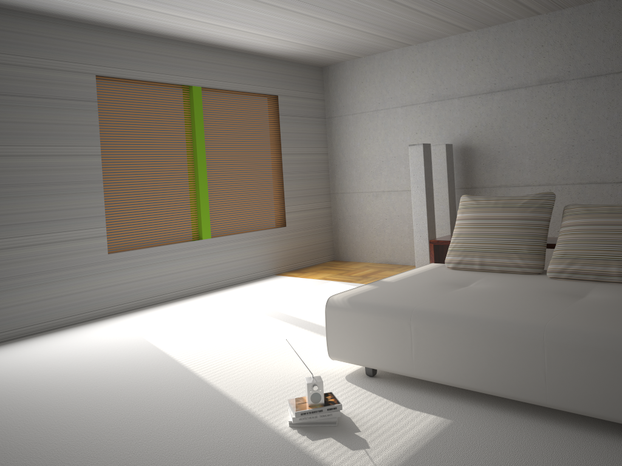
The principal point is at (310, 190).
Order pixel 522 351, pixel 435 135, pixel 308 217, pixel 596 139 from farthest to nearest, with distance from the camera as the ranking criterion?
pixel 308 217 → pixel 435 135 → pixel 596 139 → pixel 522 351

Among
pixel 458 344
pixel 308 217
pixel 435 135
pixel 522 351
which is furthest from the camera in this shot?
pixel 308 217

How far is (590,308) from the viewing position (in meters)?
3.00

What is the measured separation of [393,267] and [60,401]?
5.12 m

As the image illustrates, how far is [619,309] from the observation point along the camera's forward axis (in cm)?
294

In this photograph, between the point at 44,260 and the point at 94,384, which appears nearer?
the point at 94,384

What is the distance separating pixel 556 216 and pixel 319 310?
3172 mm

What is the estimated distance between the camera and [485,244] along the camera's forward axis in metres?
4.26

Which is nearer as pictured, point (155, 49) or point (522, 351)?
point (522, 351)

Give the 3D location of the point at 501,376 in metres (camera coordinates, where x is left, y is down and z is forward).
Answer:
(-1.02, 1.00, 2.89)

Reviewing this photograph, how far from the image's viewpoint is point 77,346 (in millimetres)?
4699

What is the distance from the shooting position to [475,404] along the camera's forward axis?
305 centimetres

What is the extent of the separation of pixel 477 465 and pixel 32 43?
5.24 metres

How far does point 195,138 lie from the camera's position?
6.73 meters

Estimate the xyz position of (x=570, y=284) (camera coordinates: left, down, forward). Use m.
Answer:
(-1.74, 0.64, 3.62)

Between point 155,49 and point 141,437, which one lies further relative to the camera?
point 155,49

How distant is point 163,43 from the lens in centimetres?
641

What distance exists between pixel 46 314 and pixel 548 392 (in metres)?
4.59

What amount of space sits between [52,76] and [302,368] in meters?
3.85

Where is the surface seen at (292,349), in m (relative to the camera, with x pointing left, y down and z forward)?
(0.15, 1.26, 4.24)

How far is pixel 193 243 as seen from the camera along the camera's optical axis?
261 inches

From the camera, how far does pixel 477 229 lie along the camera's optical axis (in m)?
4.36

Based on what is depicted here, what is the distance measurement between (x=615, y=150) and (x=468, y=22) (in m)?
2.26
